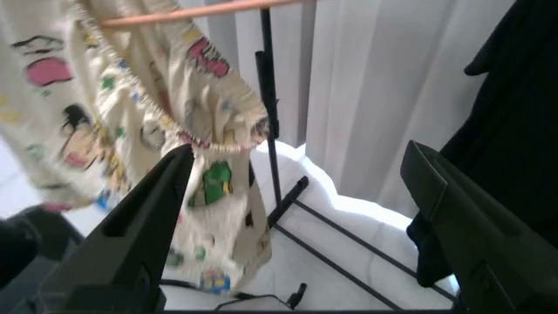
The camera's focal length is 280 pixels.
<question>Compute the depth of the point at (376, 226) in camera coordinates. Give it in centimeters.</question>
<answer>111.7 cm.</answer>
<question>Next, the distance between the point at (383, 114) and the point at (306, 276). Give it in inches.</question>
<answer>24.9 in.</answer>
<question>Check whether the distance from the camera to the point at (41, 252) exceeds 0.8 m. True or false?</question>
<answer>False.</answer>
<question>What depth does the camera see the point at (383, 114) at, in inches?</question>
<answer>34.5 in.</answer>
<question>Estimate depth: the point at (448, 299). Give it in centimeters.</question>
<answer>95.2 cm.</answer>
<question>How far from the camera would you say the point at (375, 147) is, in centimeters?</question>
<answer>96.8 cm.</answer>
